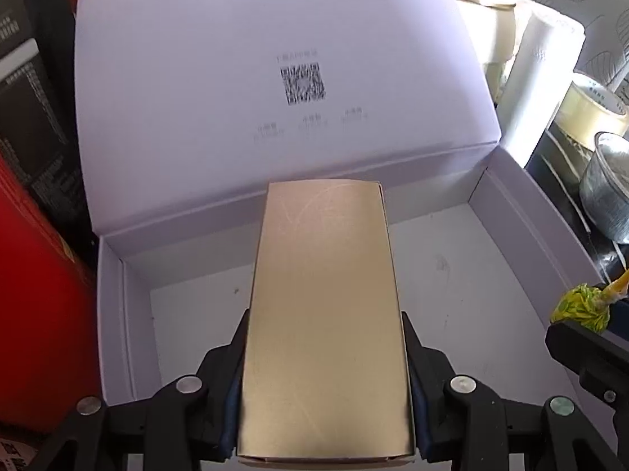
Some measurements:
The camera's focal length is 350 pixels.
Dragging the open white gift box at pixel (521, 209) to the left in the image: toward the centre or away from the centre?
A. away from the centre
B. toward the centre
B.
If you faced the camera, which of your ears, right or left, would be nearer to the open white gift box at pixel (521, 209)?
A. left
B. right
A.
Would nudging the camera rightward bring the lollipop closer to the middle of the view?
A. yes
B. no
A.
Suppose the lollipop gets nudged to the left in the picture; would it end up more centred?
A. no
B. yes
B.
